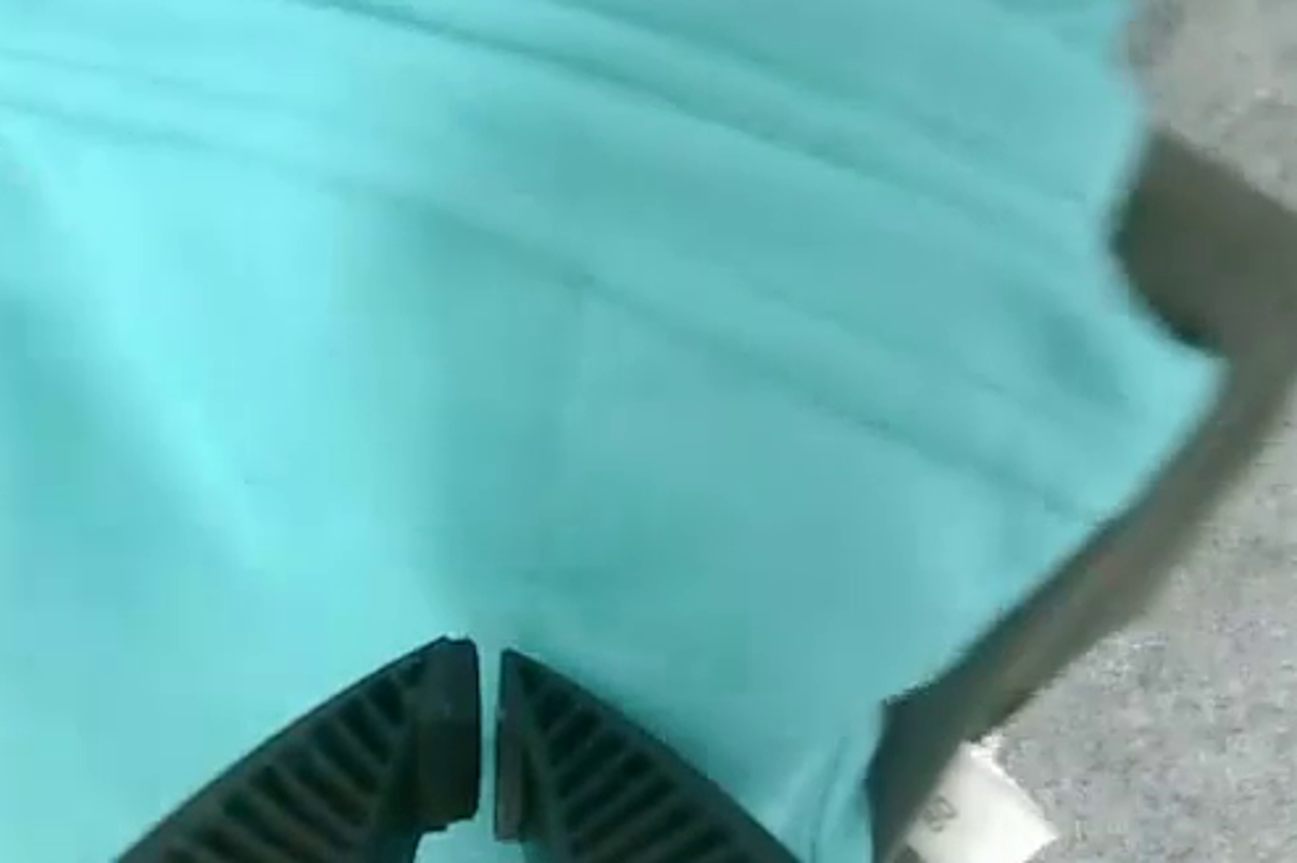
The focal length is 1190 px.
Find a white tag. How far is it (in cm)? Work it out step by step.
Location: (985, 814)
Endpoints: (921, 861), (1019, 785)
Apparent span = sqrt((1019 - 921)**2 + (861 - 785)**2) = 124 px
Real span ~ 1.4 cm
Distance from the camera = focal length * real span / apparent span = 1190 * 1.4 / 124 = 13.4 cm
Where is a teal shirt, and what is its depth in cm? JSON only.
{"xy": [490, 356], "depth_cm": 14.0}
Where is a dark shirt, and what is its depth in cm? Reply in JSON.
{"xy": [1211, 327], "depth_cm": 13.5}
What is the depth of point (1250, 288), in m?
0.14
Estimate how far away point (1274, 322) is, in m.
0.14
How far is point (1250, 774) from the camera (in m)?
0.24
